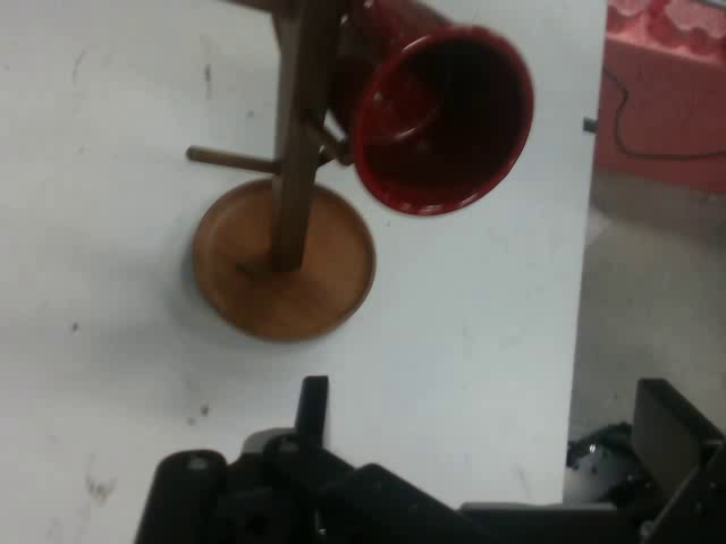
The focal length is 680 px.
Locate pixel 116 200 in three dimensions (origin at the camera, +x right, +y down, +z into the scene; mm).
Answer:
(-206, -60, 575)

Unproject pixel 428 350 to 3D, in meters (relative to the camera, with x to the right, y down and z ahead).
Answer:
(0.053, 0.065, 0.558)

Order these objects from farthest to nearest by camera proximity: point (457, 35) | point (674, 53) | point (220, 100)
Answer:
point (674, 53) > point (220, 100) > point (457, 35)

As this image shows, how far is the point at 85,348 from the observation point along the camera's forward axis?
20.32 inches

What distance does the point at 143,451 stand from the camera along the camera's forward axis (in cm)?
48.9

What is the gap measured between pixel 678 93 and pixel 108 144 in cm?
100.7

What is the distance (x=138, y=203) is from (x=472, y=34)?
13.90 inches

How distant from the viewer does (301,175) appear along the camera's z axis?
17.42 inches

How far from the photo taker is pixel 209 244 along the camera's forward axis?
55.7 cm

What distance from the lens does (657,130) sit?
1.299 meters

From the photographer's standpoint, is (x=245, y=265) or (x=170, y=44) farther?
(x=170, y=44)

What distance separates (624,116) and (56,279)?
1.070 metres

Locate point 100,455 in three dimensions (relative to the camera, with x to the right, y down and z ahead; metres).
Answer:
(-0.184, 0.129, 0.484)

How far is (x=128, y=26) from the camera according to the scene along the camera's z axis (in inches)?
25.93

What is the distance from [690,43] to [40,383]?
1.100m

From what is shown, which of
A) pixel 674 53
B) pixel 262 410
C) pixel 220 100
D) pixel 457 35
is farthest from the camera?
pixel 674 53

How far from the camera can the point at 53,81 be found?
24.33 inches

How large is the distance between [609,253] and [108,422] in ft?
3.574

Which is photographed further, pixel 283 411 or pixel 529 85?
pixel 283 411

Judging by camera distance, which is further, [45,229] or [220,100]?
[220,100]

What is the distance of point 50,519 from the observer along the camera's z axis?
1.513ft

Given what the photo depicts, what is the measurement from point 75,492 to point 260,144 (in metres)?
0.324

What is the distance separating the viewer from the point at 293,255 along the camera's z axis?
1.767 feet
